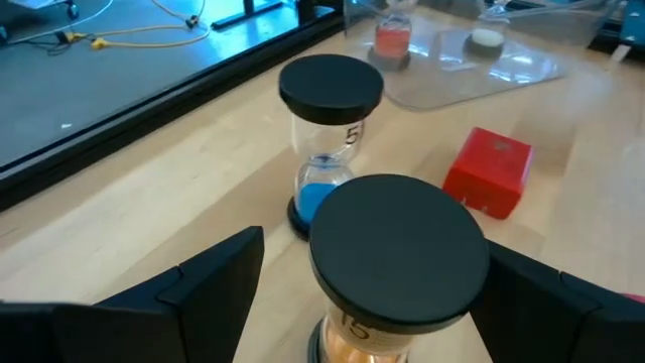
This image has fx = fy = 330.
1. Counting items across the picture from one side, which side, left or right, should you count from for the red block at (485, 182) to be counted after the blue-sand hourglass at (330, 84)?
Left
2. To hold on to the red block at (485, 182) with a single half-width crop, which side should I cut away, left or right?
Left
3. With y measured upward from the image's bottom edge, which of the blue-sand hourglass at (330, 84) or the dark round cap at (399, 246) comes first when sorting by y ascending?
The dark round cap
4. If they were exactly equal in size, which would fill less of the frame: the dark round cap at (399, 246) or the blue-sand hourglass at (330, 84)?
The blue-sand hourglass
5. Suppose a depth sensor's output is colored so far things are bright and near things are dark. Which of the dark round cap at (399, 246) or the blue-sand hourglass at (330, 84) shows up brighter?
The blue-sand hourglass
